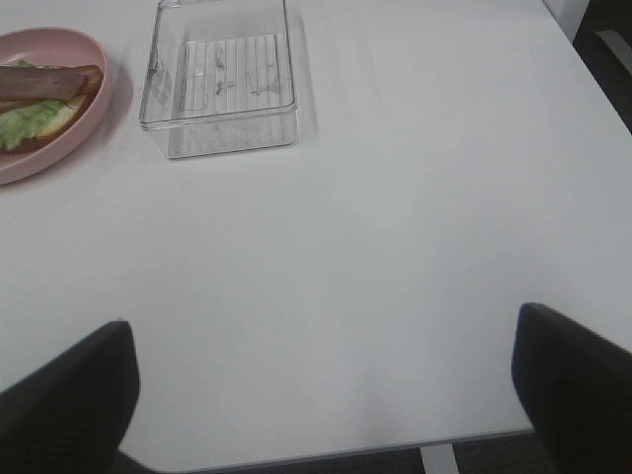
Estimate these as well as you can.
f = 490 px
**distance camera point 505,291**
13.7 in

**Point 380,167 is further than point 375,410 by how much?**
4.4 in

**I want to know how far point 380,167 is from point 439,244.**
3.5 in

